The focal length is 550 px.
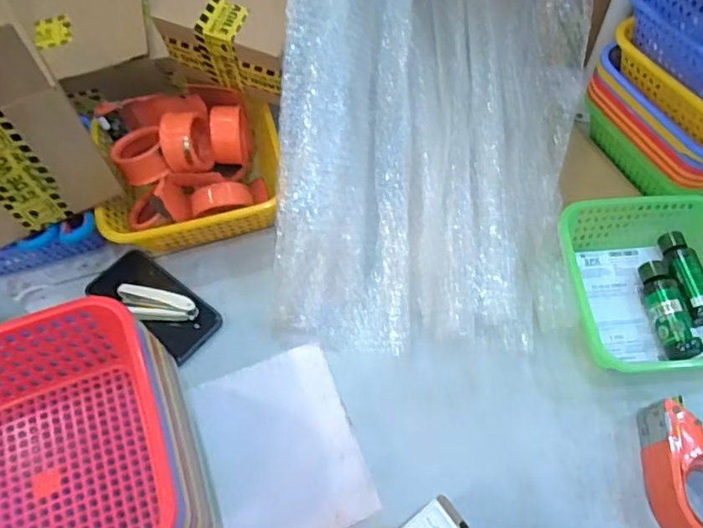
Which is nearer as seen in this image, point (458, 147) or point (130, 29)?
point (458, 147)

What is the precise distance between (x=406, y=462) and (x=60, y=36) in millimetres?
712

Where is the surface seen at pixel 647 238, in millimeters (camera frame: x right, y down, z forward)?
(406, -35, 710)

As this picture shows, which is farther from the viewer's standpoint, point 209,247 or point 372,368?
point 209,247

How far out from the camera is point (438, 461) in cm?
60.3

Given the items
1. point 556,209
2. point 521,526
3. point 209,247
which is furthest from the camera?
point 209,247

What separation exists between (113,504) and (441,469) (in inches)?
12.31

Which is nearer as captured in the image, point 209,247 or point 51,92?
point 51,92

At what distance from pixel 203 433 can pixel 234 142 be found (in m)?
0.339

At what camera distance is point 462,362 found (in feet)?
2.135

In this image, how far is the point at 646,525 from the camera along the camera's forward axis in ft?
1.810

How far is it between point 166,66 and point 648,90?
2.048 feet

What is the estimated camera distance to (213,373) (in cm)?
66.2

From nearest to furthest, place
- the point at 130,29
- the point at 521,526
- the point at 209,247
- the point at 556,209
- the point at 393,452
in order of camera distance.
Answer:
1. the point at 521,526
2. the point at 393,452
3. the point at 556,209
4. the point at 209,247
5. the point at 130,29

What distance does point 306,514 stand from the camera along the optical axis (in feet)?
1.927

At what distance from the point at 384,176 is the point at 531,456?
368mm

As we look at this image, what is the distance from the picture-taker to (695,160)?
2.044ft

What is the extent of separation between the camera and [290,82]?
629mm

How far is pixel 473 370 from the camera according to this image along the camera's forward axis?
0.647m

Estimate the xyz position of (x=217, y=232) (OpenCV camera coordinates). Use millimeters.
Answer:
(-168, -41, 734)

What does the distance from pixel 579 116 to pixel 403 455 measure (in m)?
0.586

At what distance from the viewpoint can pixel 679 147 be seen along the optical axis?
2.081ft

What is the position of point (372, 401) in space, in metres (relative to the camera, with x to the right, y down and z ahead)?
(0.026, 0.158, 0.640)
